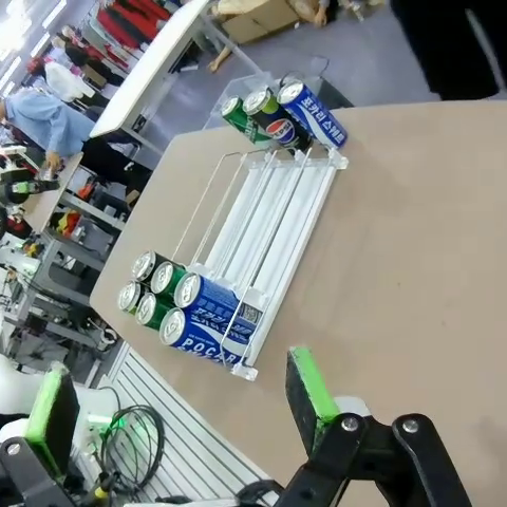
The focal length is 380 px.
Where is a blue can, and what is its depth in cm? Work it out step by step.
Position in the image: (196, 338)
Edge pixels: (193, 354), (209, 326)
Span in the image = √((209 - 193)² + (354 - 326)²) = 32 px
Physical span ≈ 4.4 cm
Depth = focal length · physical span / span in the image = 380 · 4.4 / 32 = 52.3 cm
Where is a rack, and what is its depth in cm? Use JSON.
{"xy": [255, 240], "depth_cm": 67.0}
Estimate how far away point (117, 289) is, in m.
1.013
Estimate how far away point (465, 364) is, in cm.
33.6
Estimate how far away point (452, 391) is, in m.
0.335
